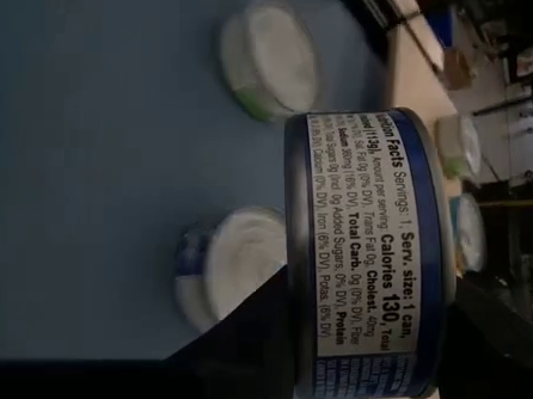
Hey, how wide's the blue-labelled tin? Approximately 3.4 cm.
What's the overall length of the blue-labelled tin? Approximately 6.8 cm.
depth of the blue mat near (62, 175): Approximately 18.4 cm.
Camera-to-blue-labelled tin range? Approximately 8.0 cm.
